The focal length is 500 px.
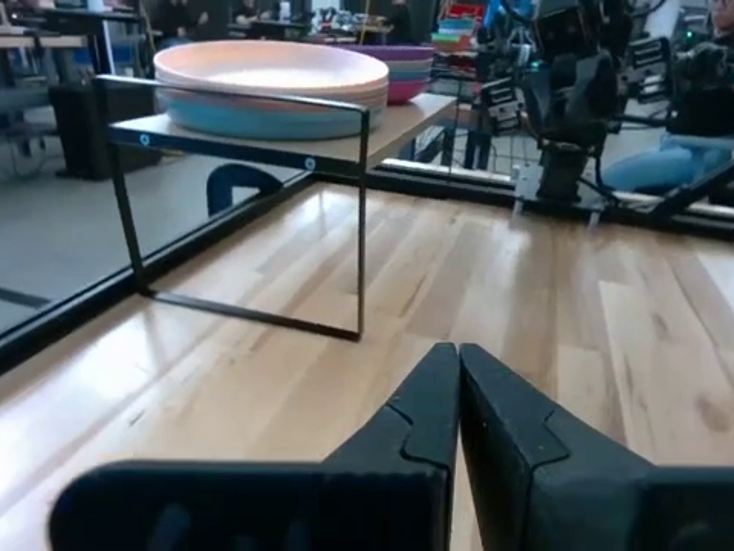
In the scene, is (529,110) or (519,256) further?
(519,256)

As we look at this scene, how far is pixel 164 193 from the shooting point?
337.6cm

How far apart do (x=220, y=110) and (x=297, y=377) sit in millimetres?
192

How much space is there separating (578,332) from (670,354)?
0.08 m

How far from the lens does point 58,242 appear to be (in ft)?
8.73

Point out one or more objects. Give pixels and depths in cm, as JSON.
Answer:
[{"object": "pale teal plate", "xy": [254, 110], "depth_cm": 34.4}]

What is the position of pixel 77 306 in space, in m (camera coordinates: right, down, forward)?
(-0.223, 0.024, 0.405)

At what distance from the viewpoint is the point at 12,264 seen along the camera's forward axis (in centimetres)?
241.8

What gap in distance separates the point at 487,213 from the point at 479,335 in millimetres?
326

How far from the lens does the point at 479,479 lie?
84 millimetres

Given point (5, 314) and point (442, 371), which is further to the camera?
point (5, 314)

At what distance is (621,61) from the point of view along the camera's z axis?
44.7 centimetres

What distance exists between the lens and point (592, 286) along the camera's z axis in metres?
0.50

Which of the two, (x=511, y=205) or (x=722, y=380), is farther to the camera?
(x=511, y=205)

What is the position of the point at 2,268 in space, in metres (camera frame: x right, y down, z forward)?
(-1.630, -0.030, 2.384)

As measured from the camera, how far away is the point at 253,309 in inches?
17.38

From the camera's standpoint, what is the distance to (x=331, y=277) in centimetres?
50.0

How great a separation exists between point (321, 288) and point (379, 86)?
0.627 feet
